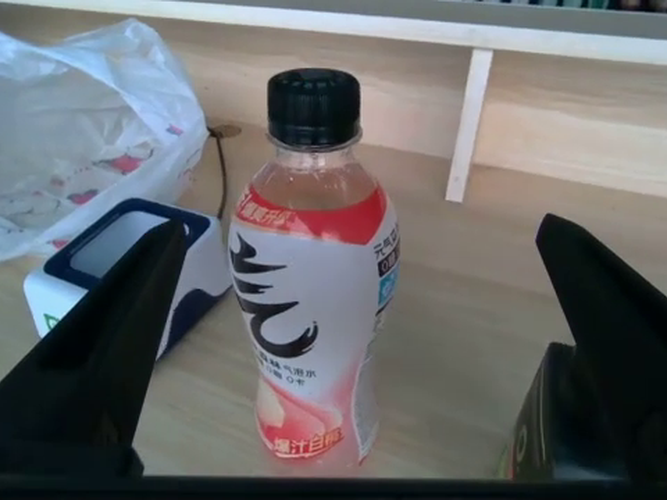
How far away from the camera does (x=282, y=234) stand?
6.48 inches

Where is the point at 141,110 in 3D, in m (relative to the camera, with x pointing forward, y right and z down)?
(0.482, -0.205, -0.149)

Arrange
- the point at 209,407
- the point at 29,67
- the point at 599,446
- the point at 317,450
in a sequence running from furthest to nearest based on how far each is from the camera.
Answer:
1. the point at 29,67
2. the point at 209,407
3. the point at 317,450
4. the point at 599,446

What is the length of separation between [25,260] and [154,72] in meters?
0.233

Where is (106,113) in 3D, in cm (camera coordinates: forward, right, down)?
(53.5, -26.9, -16.3)

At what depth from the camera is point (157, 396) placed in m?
0.314

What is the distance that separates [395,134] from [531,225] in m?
0.209

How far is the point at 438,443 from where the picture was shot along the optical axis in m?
0.300

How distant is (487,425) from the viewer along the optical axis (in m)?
0.310

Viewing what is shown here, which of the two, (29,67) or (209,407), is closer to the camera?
(209,407)

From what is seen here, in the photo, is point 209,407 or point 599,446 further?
point 209,407

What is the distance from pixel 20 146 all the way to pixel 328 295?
56.2 cm

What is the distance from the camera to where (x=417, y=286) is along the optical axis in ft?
1.387

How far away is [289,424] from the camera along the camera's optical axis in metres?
0.225

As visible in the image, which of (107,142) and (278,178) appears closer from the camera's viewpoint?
(278,178)

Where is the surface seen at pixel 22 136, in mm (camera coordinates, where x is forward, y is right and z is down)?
(552, -381, -139)

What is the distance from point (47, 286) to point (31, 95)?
332mm

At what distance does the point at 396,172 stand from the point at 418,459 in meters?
0.362

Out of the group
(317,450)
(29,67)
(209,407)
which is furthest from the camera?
(29,67)

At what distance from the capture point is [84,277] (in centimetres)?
31.0

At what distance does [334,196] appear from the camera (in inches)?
6.56

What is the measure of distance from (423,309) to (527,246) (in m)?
0.144

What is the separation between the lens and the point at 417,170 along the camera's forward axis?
0.573 meters
